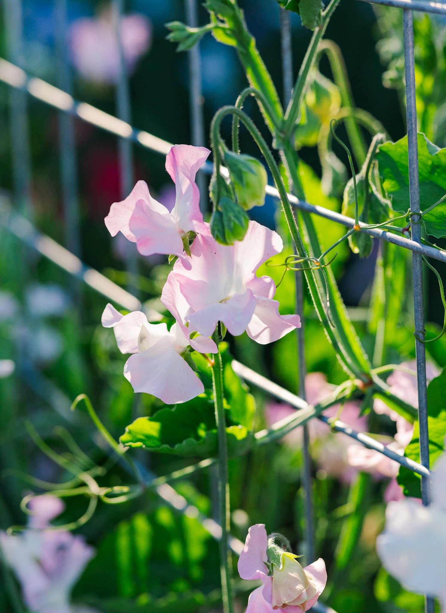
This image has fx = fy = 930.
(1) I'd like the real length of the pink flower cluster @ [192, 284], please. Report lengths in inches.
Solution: 3.1 in.
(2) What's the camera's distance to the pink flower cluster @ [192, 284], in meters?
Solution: Roughly 0.292 m from the viewpoint.
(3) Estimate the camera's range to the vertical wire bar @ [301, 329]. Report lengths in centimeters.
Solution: The depth is 37.4 cm.
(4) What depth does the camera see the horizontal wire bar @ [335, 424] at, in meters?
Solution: 0.364 m, roughly.
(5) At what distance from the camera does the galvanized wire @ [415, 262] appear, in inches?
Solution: Looks like 12.2 in.
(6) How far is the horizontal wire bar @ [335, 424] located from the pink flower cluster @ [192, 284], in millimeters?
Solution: Best guess: 104 mm.
